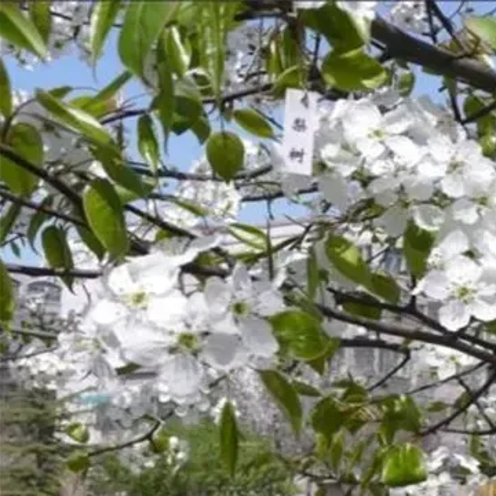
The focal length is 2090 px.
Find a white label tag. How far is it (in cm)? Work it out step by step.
Location: (299, 131)
Opposite edges: (298, 172), (301, 90)
Size in the image = sqrt((301 - 298)^2 + (172 - 90)^2) = 82 px
True size ≈ 6.5 cm
Depth = focal length * true size / size in the image = 2090 * 6.5 / 82 = 165.7 cm
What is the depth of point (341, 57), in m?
1.662
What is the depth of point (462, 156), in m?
1.689
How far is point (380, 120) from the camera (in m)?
1.691
